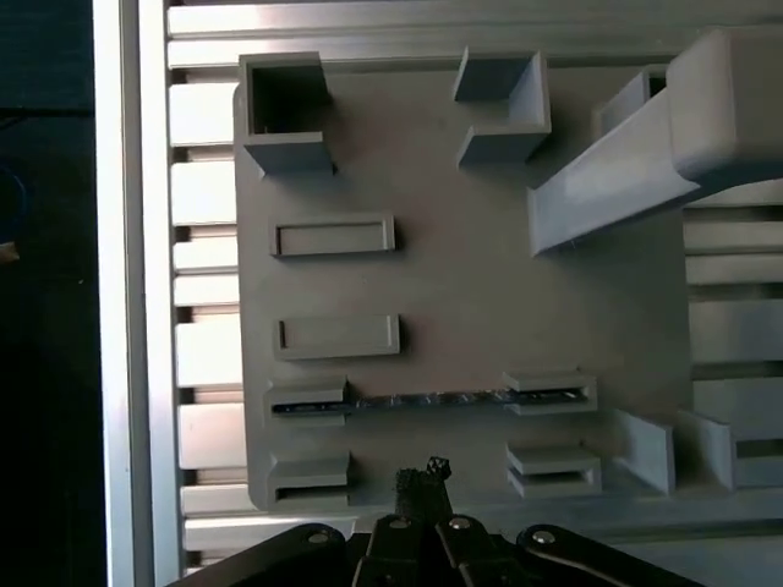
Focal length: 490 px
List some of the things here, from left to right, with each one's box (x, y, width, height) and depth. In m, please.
gray fixture board: [234, 61, 457, 450], 0.232 m
gray corner bracket: [237, 51, 96, 124], 0.222 m
gray corner bracket: [453, 48, 99, 118], 0.214 m
gray corner bracket: [530, 27, 253, 227], 0.097 m
gray corner bracket: [595, 68, 71, 70], 0.198 m
gray corner bracket: [614, 410, 63, 84], 0.208 m
gray corner bracket: [674, 410, 63, 80], 0.205 m

